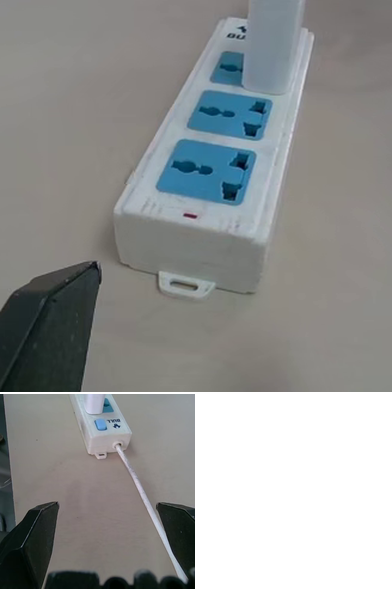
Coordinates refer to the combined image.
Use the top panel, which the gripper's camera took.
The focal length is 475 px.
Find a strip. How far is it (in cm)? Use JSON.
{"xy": [213, 182], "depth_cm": 18.1}
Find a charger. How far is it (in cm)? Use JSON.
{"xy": [276, 29], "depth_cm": 20.4}
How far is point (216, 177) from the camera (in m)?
0.183
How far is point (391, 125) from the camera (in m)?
0.264
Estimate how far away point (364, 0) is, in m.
0.382
